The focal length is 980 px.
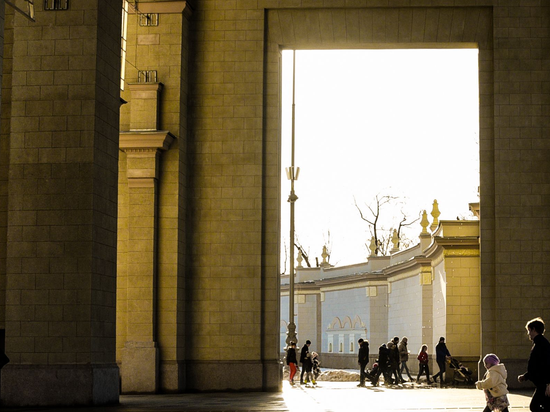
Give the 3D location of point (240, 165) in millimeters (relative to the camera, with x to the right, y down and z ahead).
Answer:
(-901, -1049, 25678)

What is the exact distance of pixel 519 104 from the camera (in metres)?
25.6

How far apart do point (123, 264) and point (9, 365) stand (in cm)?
642

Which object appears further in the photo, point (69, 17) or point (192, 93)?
point (192, 93)

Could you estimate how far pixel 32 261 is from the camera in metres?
18.2

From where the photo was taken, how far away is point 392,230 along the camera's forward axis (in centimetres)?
6681

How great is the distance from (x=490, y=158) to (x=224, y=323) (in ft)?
27.1

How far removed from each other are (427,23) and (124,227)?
981 centimetres

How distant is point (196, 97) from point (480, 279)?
29.2ft

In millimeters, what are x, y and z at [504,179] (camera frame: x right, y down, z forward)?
(5993, -694, 25408)

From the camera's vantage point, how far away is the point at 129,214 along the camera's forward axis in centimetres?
2428

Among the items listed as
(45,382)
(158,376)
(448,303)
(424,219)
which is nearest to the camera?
(45,382)

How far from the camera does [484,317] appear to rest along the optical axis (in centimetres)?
2529

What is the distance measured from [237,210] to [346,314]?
2709 centimetres

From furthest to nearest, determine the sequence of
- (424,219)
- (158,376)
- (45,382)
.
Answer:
1. (424,219)
2. (158,376)
3. (45,382)

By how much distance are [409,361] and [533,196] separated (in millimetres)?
14960

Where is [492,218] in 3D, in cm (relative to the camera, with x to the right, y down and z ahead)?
(571, 32, 2558)

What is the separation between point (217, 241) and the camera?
1006 inches

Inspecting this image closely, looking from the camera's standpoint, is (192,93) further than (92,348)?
Yes

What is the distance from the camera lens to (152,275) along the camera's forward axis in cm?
2413

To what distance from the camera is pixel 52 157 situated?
60.4ft

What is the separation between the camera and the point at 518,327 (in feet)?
81.2
